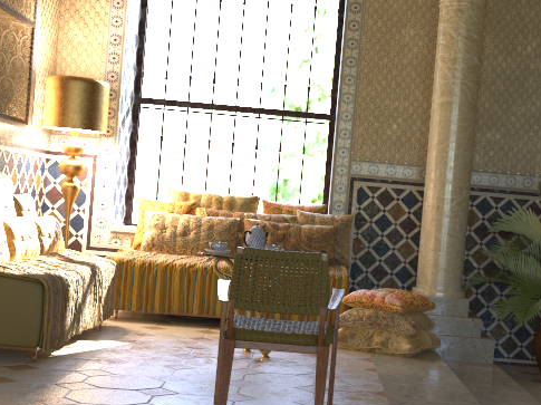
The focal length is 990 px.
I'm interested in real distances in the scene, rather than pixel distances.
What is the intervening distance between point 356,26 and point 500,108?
85.9 inches

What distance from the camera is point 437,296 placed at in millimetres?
11920

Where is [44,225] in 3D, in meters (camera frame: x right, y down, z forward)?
(-2.28, 0.24, 10.32)

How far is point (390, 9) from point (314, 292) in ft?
23.7

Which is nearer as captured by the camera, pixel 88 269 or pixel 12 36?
pixel 88 269

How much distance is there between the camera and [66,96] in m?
12.0

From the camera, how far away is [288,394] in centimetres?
787

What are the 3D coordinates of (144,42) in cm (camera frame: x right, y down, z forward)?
(-173, -221, 1404)

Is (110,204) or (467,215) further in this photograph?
(110,204)

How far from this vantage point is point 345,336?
34.9 ft

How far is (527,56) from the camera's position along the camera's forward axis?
12.8m

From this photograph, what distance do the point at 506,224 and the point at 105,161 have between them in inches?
205

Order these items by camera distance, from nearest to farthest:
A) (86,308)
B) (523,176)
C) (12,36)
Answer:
(86,308)
(12,36)
(523,176)

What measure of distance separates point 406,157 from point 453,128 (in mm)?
1100

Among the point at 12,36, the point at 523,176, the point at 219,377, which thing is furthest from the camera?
the point at 523,176

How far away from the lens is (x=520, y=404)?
29.8ft

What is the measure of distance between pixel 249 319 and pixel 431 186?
18.0ft

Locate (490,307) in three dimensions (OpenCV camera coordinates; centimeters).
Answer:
(291, 139, 1285)

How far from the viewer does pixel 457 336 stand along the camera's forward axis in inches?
460

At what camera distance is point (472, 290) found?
1286 cm

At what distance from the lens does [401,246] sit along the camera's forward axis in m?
12.9

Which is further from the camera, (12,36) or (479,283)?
(479,283)

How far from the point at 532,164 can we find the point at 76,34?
618 centimetres
